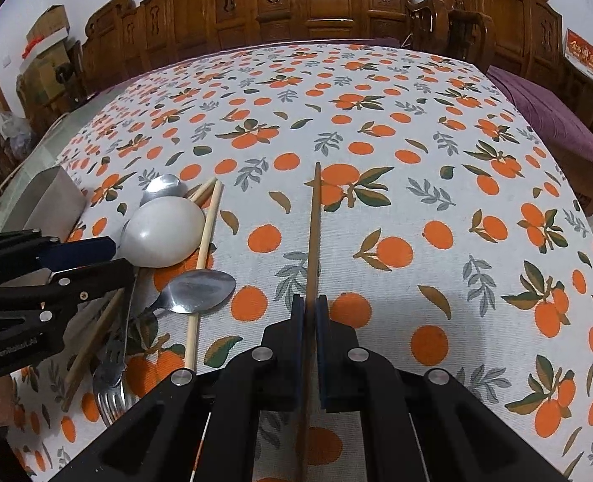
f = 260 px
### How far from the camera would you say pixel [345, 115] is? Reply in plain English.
9.2 inches.

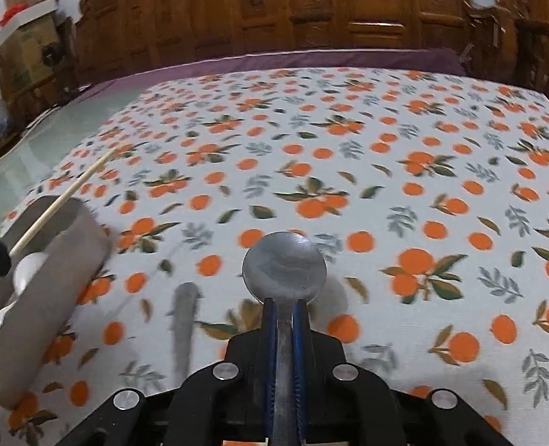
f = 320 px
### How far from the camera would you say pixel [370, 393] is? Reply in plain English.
2.7 inches.

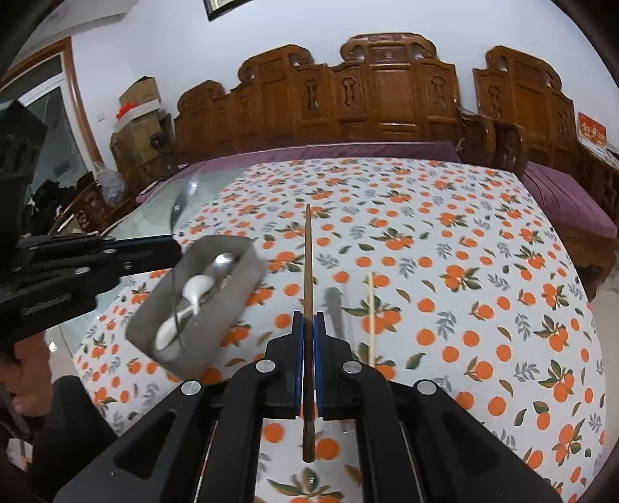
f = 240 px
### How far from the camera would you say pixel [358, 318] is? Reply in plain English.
10.3 inches.

